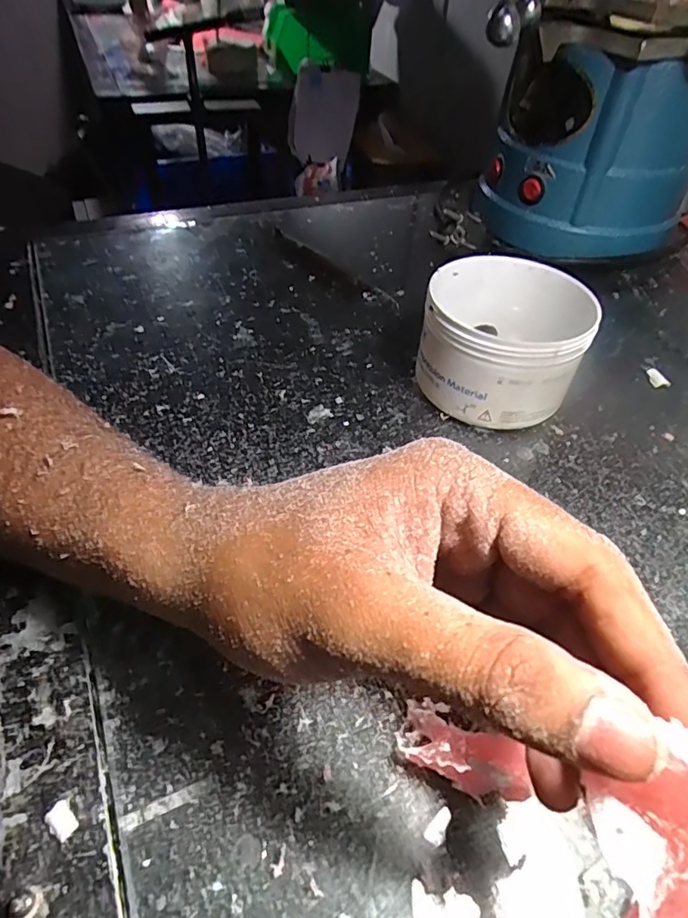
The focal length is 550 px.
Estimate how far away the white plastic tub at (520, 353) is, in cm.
32.0
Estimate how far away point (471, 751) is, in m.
0.173
